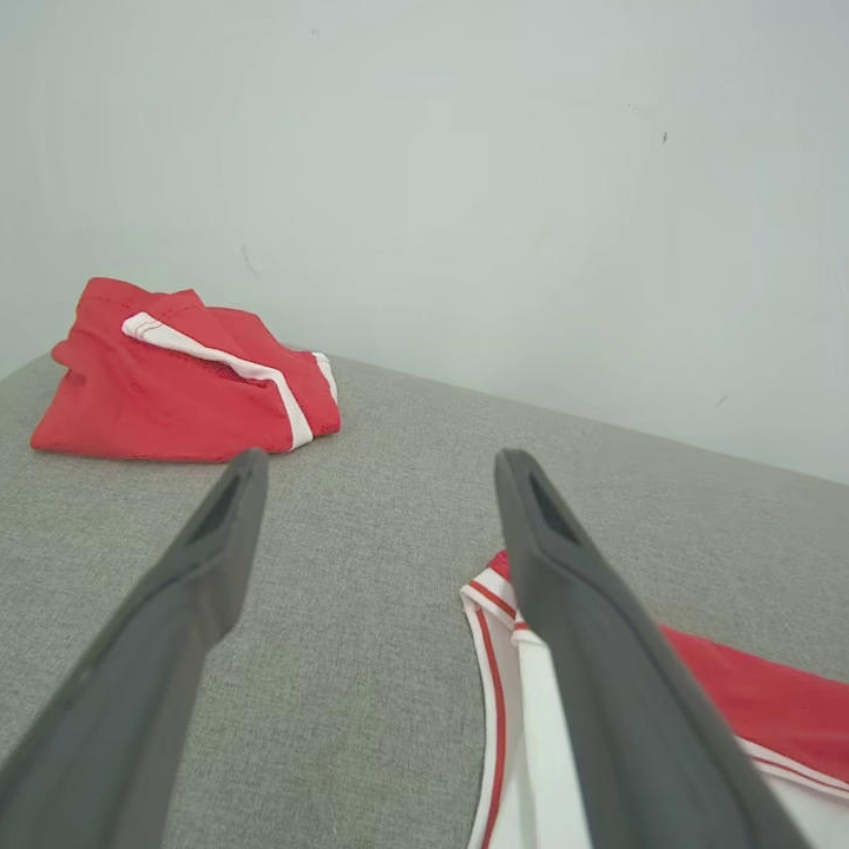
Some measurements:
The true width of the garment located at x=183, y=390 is 17.0 cm.
